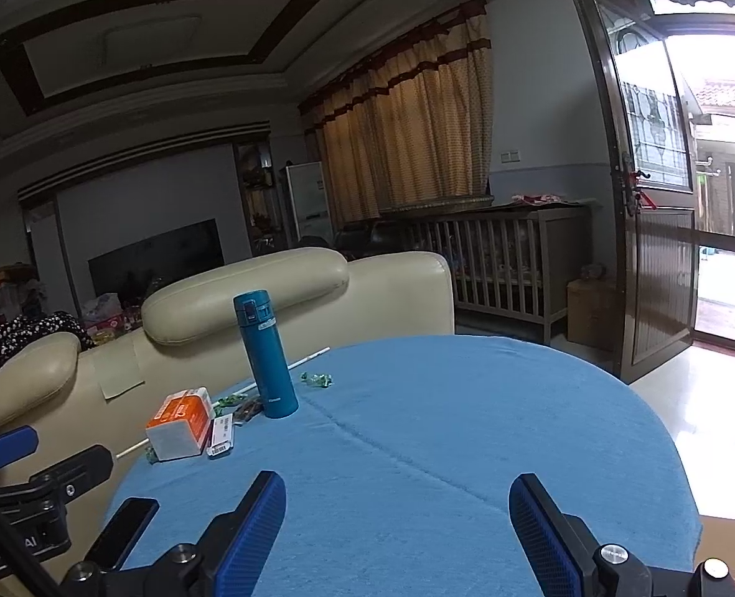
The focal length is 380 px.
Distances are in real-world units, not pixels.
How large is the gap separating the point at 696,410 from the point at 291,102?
5.47 m

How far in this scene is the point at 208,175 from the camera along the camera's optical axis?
172.62 inches

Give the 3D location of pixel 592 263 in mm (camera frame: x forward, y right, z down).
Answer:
(2153, 1419, -280)

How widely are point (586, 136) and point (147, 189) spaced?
14.557 feet

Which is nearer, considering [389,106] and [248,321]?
[248,321]

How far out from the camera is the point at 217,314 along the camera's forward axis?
810mm

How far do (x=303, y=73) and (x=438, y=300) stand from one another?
4.16m

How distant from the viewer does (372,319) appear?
1043mm

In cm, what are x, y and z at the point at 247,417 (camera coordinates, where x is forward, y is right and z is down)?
(65.6, -22.4, 21.1)

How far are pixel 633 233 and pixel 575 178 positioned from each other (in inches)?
43.26

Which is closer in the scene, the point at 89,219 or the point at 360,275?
the point at 360,275

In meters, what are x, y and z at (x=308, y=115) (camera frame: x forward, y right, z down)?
(4.783, -0.823, -2.539)

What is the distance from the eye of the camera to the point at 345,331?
39.54 inches

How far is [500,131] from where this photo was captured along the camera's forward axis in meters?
2.71

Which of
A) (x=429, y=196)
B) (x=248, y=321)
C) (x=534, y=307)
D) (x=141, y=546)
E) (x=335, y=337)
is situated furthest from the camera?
(x=429, y=196)

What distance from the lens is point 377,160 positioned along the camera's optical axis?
12.913 ft

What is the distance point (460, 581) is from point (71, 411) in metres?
0.84

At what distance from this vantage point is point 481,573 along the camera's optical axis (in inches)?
10.59

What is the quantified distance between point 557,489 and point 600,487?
0.05 m

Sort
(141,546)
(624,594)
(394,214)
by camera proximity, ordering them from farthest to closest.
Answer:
(394,214) → (141,546) → (624,594)

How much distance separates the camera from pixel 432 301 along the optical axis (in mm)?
1149

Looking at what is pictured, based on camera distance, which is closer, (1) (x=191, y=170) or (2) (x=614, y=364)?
(2) (x=614, y=364)

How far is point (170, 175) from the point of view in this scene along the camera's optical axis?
4.09 m
